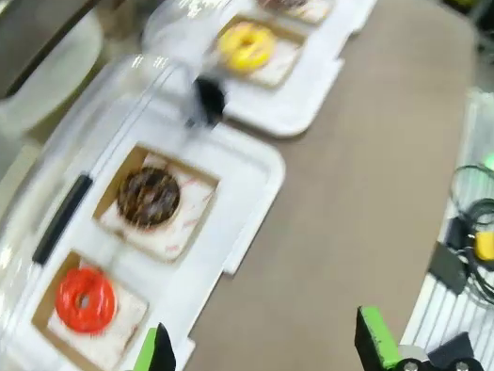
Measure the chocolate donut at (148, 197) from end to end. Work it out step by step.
True size: about 9.1 cm
Opposite edges: (129, 223), (167, 171)
Size in pixels = sqrt((167 - 129)^2 + (223 - 171)^2) = 64 px
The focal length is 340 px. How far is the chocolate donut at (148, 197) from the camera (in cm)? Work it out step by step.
Distance = focal length * true size / size in pixels = 340 * 9.1 / 64 = 48.3 cm
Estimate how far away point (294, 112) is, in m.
0.533
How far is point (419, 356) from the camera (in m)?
0.095
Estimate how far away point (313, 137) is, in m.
0.537
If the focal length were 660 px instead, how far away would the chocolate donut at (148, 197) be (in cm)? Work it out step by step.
Distance = focal length * true size / size in pixels = 660 * 9.1 / 64 = 93.8 cm
